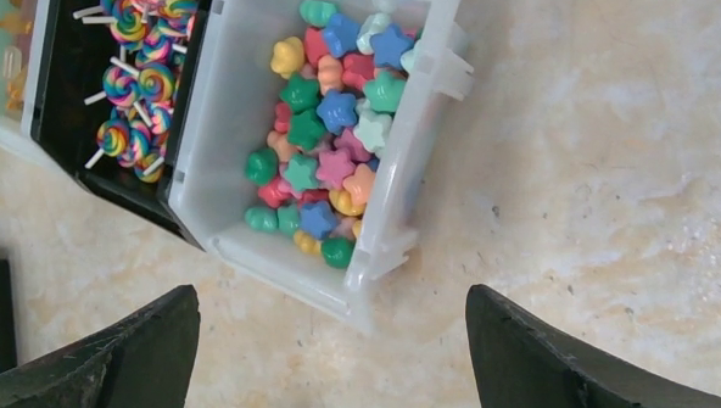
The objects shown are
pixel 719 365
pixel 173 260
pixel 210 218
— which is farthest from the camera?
pixel 173 260

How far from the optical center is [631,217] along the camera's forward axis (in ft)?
0.873

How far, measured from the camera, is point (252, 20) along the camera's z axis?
27.6 cm

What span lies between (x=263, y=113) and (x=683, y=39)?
22.0 centimetres

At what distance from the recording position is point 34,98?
32.3 cm

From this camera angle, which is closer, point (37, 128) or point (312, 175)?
point (312, 175)

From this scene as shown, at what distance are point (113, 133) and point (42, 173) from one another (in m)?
0.144

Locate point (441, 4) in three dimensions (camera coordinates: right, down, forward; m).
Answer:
(0.033, -0.081, 0.218)

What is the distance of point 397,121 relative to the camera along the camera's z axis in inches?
9.06

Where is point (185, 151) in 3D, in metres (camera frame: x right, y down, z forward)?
(-0.092, -0.027, 0.276)

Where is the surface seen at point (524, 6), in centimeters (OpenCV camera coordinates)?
(8.5, -10.3, 28.0)

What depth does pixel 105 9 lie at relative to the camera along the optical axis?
32.6 cm

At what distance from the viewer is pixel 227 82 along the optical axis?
0.909ft

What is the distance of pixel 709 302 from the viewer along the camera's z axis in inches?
10.04

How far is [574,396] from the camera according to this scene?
0.081 m

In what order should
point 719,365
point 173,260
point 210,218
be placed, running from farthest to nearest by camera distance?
point 173,260 → point 210,218 → point 719,365

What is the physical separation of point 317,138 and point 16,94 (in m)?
0.273

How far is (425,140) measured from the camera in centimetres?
28.4

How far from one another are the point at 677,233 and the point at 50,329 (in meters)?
0.485

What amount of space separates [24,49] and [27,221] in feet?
0.498

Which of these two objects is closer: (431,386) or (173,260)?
(431,386)

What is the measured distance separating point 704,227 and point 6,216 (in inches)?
21.00

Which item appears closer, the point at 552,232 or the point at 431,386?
the point at 552,232
